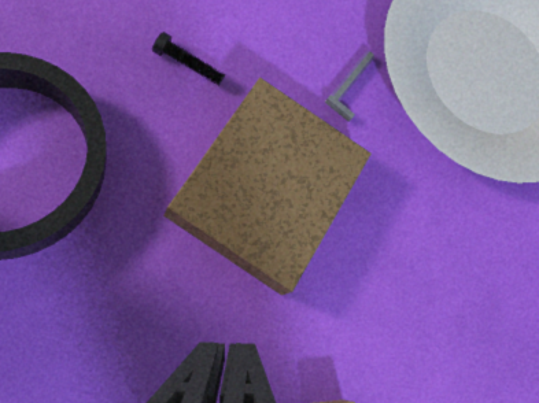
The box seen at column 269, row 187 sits 17.9 cm from the gripper's fingertips.
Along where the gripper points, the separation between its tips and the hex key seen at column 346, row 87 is 23.2 cm.
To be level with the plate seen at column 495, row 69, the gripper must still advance 26.6 cm.
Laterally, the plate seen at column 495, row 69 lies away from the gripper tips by 14.2 cm to the right.
